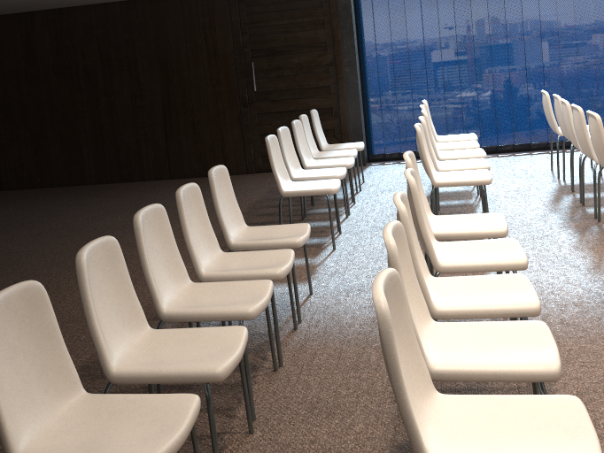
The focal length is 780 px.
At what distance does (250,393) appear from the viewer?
11.2 feet

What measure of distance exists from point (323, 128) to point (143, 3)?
115 inches

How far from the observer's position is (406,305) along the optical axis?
2352 millimetres

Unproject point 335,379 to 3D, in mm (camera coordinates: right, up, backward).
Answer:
(154, -706, -3765)

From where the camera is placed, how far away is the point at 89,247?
2907 mm

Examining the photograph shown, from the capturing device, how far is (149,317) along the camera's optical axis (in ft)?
16.1

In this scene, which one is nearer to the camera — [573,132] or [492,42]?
[573,132]

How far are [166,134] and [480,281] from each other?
24.7ft

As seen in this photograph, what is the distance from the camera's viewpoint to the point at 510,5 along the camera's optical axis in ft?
31.1

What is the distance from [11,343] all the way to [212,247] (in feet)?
6.30

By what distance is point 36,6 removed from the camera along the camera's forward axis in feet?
31.8

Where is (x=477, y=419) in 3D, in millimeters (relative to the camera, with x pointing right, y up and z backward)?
(494, -538, -2288)

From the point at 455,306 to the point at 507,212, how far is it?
3787mm

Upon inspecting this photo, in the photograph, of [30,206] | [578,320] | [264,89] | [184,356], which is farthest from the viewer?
[264,89]

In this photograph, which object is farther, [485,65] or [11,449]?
[485,65]

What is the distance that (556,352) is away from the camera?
8.75 feet

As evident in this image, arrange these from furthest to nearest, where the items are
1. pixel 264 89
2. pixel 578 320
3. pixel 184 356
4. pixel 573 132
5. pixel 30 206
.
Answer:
pixel 264 89 → pixel 30 206 → pixel 573 132 → pixel 578 320 → pixel 184 356

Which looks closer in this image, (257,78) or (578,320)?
(578,320)

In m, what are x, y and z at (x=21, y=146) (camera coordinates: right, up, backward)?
(-3.93, 1.12, -10.76)

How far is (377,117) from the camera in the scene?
10085 mm

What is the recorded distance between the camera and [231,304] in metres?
3.47

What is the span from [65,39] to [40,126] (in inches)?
50.6

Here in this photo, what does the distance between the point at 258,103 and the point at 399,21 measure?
2.13m
